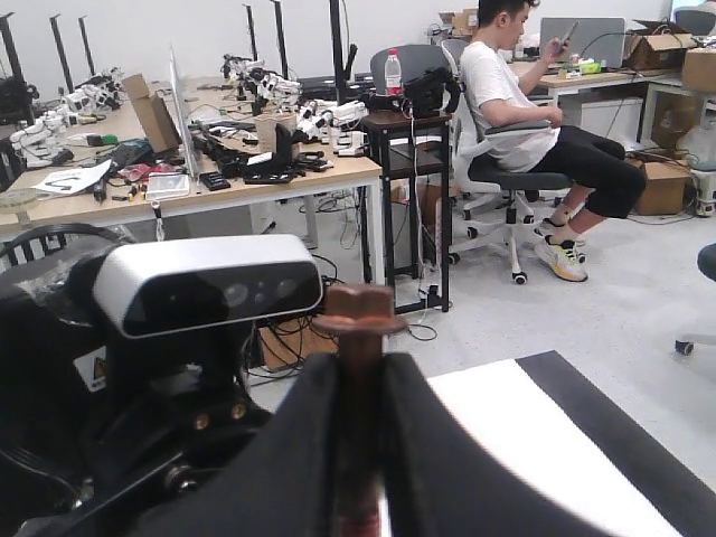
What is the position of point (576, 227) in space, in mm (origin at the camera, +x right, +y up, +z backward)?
(1024, 72, -2584)

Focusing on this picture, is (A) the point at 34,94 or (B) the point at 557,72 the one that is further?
(B) the point at 557,72

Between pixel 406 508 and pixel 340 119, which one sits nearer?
pixel 406 508

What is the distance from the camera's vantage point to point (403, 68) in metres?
2.291

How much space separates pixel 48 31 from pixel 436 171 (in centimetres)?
280.0

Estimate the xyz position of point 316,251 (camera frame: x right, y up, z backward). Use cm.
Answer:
(-23.1, -4.5, -296.5)

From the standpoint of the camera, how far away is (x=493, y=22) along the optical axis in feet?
7.748

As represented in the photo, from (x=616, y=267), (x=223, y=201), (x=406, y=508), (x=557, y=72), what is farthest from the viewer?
(x=557, y=72)

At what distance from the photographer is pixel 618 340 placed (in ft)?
6.750

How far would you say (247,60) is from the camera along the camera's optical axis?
350.5 centimetres

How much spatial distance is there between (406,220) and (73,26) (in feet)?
8.438

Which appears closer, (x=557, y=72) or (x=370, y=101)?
(x=370, y=101)

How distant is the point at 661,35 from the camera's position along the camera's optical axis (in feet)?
10.450

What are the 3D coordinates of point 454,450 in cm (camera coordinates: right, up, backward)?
(1.4, -3.0, -8.0)

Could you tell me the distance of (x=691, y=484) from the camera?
0.606 m

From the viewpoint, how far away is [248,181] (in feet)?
5.767

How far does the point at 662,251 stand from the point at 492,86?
4.080ft

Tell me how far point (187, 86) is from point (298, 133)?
2.075 metres

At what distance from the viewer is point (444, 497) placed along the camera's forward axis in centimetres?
6.8

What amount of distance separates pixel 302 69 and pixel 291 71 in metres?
0.110

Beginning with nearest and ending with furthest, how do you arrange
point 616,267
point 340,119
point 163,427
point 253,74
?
point 163,427, point 340,119, point 616,267, point 253,74

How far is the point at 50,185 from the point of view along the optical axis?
1.840 m

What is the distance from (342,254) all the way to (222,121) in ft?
2.960
